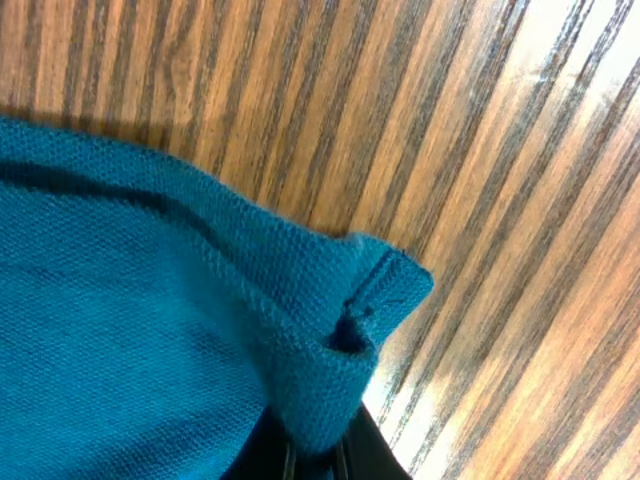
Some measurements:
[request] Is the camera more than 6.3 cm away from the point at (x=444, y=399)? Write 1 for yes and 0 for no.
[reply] 1
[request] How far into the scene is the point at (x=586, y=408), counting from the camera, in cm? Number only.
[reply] 10.0
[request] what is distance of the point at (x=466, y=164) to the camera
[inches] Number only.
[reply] 3.1
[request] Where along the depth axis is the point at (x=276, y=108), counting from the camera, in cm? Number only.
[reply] 7.5
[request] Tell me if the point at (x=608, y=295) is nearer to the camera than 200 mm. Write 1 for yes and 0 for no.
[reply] 1
